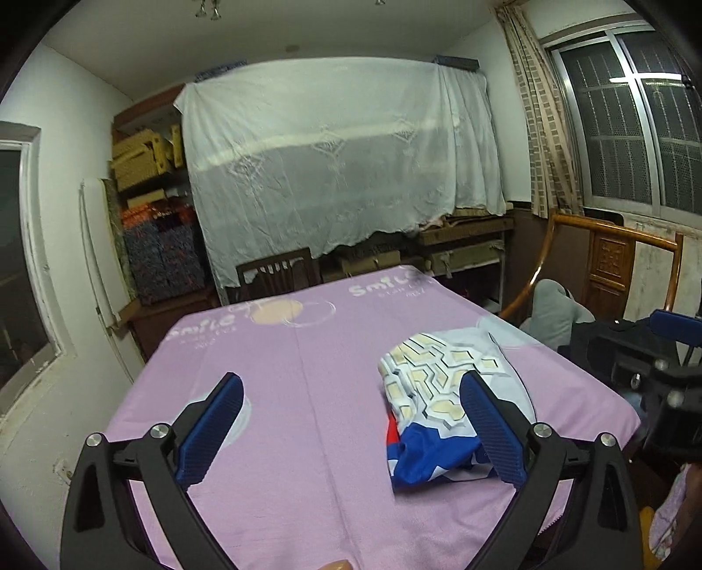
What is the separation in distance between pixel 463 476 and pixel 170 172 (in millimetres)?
1867

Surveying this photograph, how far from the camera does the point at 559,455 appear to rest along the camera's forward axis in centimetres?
4.9

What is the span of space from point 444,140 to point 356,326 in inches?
53.73

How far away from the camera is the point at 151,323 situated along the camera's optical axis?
128.9 cm

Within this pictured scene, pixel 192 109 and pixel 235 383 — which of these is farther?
pixel 192 109

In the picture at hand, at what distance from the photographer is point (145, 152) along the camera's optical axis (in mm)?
1097

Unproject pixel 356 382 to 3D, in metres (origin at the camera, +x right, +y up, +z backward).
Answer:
(0.008, -0.144, -0.449)

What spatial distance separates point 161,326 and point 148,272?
36.7 cm

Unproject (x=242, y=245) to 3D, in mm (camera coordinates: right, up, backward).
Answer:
(-563, 269, -1290)

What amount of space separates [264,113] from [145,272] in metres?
1.191

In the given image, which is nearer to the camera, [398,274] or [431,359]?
[431,359]

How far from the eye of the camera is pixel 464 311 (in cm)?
62.2

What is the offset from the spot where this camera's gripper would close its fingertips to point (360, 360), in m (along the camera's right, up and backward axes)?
(0.015, -0.085, -0.378)

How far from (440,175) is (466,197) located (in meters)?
0.218

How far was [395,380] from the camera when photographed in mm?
363

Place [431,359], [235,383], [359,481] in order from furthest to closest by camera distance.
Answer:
[431,359]
[359,481]
[235,383]

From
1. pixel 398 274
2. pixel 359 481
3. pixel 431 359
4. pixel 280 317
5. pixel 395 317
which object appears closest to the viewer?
pixel 359 481

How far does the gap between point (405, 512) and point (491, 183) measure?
1793 mm

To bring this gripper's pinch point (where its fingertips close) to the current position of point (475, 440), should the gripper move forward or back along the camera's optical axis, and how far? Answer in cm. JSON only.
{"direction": "forward", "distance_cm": 9.2}

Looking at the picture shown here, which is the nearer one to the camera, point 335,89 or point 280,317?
point 280,317

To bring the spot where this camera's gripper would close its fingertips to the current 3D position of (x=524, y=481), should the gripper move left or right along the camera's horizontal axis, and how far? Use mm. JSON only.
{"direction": "right", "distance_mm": 46}

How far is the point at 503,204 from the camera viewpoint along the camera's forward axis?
150.9cm

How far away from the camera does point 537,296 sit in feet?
2.080

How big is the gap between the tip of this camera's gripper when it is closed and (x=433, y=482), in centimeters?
22.6

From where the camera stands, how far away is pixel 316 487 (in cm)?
26.2

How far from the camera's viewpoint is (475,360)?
0.334 meters

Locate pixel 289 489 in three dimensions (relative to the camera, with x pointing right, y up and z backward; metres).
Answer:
(-0.076, -0.230, -0.259)
